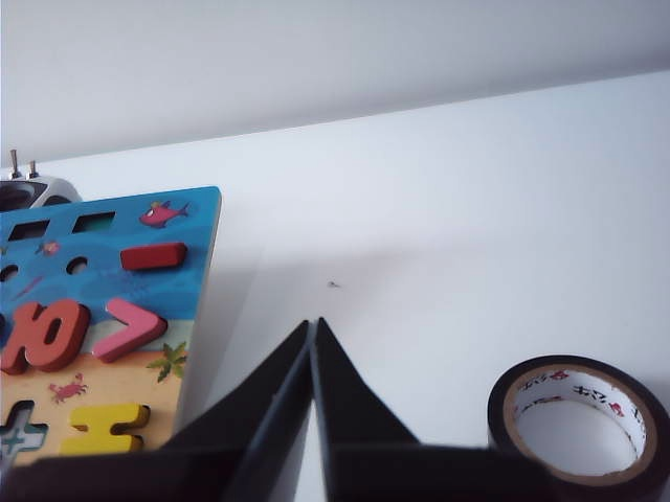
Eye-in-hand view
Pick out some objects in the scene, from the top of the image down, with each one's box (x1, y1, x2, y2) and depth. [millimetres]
- white remote controller: [0, 150, 82, 212]; 370 mm
- wooden puzzle board: [0, 187, 221, 467]; 261 mm
- red puzzle piece: [120, 243, 187, 270]; 259 mm
- pink puzzle piece: [92, 298, 168, 363]; 236 mm
- red puzzle piece: [1, 299, 90, 374]; 242 mm
- black tape roll: [488, 356, 670, 502]; 198 mm
- yellow puzzle piece: [61, 404, 150, 455]; 209 mm

